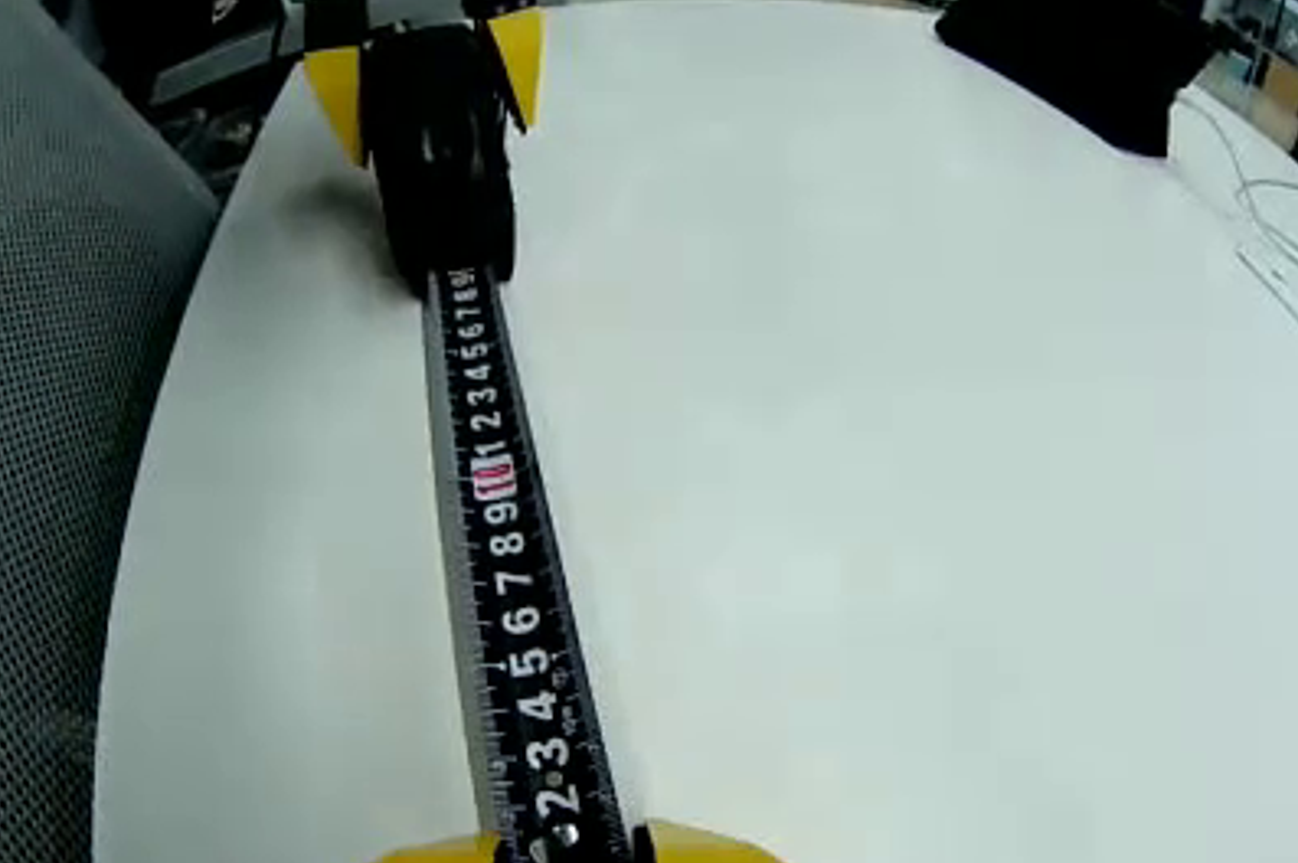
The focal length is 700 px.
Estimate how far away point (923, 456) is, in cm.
17.8
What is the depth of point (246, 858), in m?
0.13
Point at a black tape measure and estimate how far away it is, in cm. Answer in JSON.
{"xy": [531, 710], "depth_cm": 13.8}
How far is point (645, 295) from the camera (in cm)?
22.7
